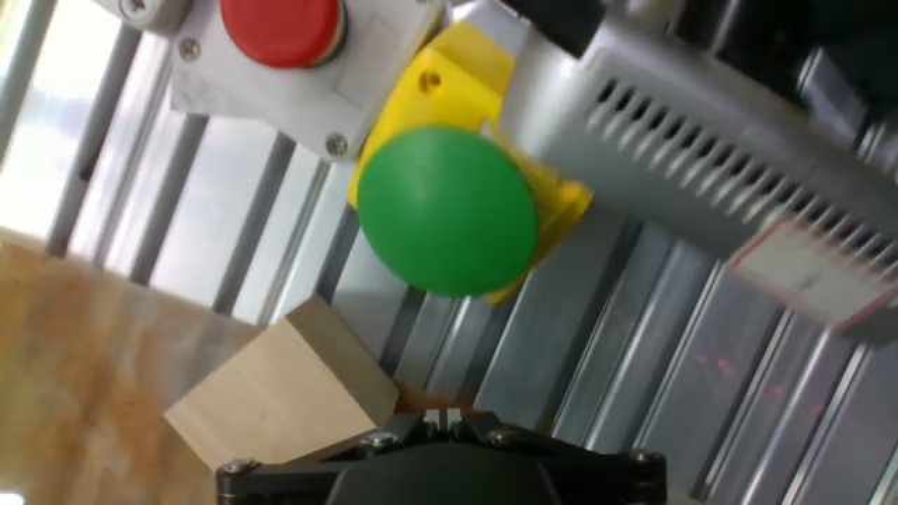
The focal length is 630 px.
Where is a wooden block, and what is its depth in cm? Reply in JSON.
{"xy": [300, 393], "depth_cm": 24.7}
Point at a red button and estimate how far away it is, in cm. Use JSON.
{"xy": [285, 32], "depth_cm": 20.4}
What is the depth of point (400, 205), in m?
0.20
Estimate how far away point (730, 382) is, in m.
0.30
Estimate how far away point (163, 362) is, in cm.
30.6
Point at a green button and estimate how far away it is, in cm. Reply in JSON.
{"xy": [446, 211], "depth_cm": 20.0}
